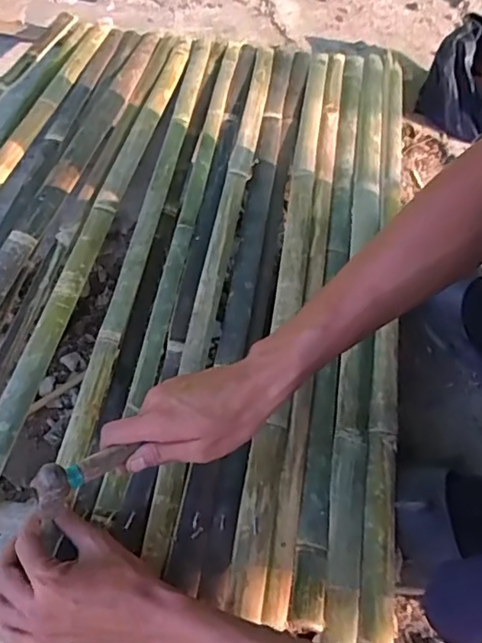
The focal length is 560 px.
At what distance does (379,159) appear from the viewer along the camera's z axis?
0.87 meters

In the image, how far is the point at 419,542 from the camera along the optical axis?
1.876 ft

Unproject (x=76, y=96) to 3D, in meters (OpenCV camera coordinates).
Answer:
(-0.259, -0.349, 0.865)

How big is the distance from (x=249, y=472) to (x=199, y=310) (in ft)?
0.64

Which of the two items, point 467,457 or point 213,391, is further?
point 467,457

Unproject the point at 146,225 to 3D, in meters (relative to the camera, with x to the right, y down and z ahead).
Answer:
(-0.125, -0.123, 0.719)

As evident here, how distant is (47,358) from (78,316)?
12.1 centimetres

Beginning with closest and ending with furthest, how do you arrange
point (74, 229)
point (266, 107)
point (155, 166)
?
point (74, 229) → point (155, 166) → point (266, 107)

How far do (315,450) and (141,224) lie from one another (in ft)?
1.16

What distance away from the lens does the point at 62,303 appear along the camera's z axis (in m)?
0.63

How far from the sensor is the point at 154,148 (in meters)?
0.81

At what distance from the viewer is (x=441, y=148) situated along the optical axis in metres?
1.03

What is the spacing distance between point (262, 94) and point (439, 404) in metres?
0.55

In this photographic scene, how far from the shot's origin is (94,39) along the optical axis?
96.8cm

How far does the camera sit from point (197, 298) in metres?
0.66

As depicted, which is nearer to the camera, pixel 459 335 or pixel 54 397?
pixel 54 397

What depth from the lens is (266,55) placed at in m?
1.00

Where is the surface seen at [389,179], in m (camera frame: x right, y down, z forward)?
(0.208, -0.201, 0.851)

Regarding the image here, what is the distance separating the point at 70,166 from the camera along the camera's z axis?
2.442ft

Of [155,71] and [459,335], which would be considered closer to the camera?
[459,335]

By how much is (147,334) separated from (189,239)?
158mm

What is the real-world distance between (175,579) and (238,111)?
69.1 centimetres

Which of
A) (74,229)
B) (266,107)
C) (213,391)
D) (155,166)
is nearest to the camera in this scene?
(213,391)
